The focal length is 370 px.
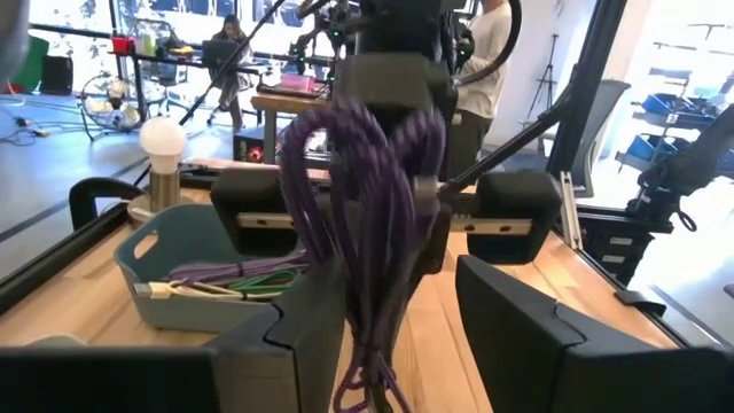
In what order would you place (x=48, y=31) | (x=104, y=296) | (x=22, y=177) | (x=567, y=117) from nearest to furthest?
1. (x=104, y=296)
2. (x=567, y=117)
3. (x=22, y=177)
4. (x=48, y=31)

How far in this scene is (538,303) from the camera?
0.242 feet

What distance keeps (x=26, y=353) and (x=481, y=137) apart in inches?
88.16

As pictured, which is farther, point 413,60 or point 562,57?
point 562,57

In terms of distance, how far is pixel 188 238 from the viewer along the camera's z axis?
1.470ft

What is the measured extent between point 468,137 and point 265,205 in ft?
6.704

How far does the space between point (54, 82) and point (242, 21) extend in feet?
7.039

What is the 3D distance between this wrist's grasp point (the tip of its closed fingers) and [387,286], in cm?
1.1

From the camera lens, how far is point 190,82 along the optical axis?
3.846m

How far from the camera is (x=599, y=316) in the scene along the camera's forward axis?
1.550 ft

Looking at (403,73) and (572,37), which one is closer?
(403,73)

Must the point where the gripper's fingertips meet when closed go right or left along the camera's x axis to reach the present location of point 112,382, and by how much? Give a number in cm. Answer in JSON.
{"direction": "left", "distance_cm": 3.5}

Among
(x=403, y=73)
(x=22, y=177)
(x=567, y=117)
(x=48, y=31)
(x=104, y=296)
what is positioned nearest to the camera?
(x=403, y=73)

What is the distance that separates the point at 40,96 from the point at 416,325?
5280mm

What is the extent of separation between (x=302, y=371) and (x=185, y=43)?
4310mm

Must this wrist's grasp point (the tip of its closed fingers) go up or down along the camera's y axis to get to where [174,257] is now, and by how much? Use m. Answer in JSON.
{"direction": "down", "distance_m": 0.037}

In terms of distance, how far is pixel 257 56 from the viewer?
3821 mm

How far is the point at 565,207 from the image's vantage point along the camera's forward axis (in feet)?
2.257

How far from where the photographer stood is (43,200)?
240.2 cm

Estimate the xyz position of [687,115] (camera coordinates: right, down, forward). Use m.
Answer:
(3.133, -0.935, 3.618)

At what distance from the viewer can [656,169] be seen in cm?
74.3

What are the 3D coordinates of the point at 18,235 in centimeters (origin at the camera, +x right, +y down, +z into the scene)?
(-190.4, 13.8, 199.8)

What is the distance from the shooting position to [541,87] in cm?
460.8

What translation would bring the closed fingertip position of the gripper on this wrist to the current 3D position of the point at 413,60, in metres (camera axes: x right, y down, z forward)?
(0.012, -0.094, 0.077)

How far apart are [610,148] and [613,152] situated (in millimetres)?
53

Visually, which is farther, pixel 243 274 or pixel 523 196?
pixel 243 274

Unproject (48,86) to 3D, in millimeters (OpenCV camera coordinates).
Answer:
(-3432, -1324, 3934)
